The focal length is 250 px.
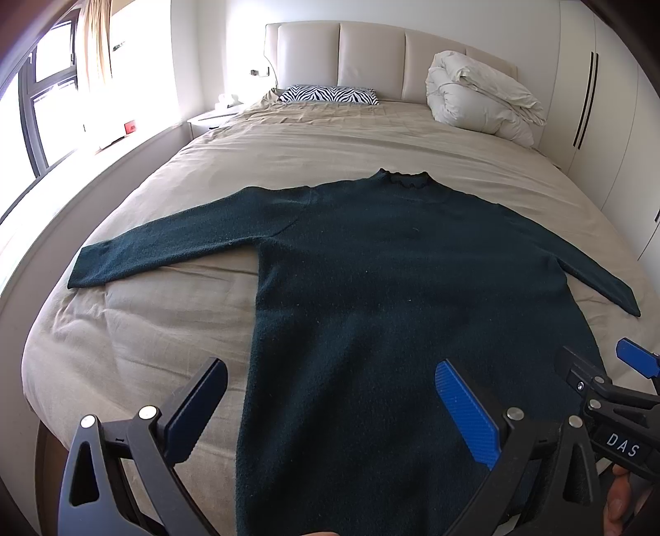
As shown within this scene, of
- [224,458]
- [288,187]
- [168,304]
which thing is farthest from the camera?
[288,187]

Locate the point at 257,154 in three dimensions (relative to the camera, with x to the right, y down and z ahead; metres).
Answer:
(-0.180, -0.320, 0.544)

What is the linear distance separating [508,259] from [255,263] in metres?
0.350

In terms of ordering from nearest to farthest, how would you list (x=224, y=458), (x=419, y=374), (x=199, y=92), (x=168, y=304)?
(x=224, y=458) → (x=419, y=374) → (x=168, y=304) → (x=199, y=92)

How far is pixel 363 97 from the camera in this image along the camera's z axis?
45.90 inches

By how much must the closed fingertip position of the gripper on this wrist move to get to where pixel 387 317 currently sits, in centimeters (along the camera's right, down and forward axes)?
(5.5, -0.3, 10.8)

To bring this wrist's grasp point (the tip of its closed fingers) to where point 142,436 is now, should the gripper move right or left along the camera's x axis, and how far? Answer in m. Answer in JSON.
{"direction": "left", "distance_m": 0.052}

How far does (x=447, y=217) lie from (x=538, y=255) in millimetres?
177

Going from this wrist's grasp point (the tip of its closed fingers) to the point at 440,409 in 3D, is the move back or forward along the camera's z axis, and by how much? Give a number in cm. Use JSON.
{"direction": "forward", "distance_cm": 4.6}

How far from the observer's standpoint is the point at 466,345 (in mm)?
214

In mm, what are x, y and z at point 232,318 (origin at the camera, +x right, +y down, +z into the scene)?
(-99, 35, 241)

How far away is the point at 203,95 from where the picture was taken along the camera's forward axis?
1484mm

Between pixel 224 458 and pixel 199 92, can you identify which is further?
pixel 199 92

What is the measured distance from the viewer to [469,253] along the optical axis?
30.1cm

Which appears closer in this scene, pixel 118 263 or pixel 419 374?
pixel 419 374

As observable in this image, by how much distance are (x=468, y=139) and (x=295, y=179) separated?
0.827 metres

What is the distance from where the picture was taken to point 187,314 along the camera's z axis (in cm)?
23.7

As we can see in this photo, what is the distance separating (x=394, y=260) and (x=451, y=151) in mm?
610

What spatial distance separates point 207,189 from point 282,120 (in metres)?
0.611

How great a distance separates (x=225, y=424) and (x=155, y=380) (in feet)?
0.272

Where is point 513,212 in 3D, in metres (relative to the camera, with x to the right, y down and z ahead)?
(0.376, -0.147, 0.403)

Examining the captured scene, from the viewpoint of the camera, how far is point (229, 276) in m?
0.276

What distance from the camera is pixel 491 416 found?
2.55 inches

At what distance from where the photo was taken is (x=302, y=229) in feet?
1.051

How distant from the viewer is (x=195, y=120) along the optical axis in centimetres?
131.2

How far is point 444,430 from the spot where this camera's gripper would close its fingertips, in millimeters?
128

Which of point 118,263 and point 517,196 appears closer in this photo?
point 118,263
